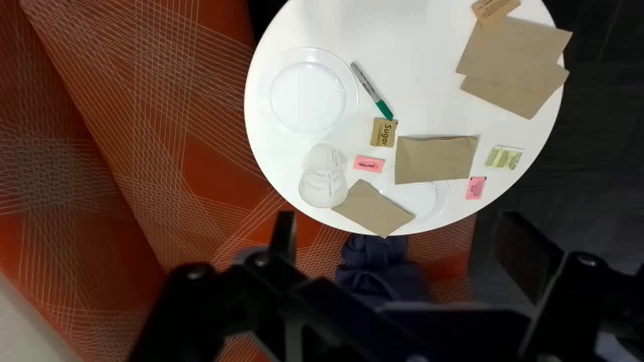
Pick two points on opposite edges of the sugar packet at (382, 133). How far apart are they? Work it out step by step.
Actual size: about 5.8 cm
Opposite edges: (381, 146), (385, 119)
Size in pixels = sqrt((385 - 381)^2 + (146 - 119)^2) = 27 px
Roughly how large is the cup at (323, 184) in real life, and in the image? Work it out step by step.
Actual size: about 12.3 cm
Opposite edges: (317, 207), (334, 148)
Size in pixels = sqrt((334 - 317)^2 + (207 - 148)^2) = 61 px
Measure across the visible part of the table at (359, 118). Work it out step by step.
Actual size: about 60.1 cm
Opposite edges: (245, 118), (555, 118)
Size in pixels = 555 - 245 = 310 px
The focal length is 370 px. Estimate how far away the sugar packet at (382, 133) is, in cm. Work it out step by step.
Depth = focal length * actual size / size in pixels = 370 * 5.8 / 27 = 79.5 cm
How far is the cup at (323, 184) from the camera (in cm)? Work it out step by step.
Depth = focal length * actual size / size in pixels = 370 * 12.3 / 61 = 74.6 cm
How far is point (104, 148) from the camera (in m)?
1.056
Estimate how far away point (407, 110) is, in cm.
71.2
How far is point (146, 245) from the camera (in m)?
1.301
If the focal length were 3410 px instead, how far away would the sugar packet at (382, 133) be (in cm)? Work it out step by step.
Depth = focal length * actual size / size in pixels = 3410 * 5.8 / 27 = 732.5 cm
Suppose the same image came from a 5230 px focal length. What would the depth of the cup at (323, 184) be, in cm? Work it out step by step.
Depth = focal length * actual size / size in pixels = 5230 * 12.3 / 61 = 1054.6 cm
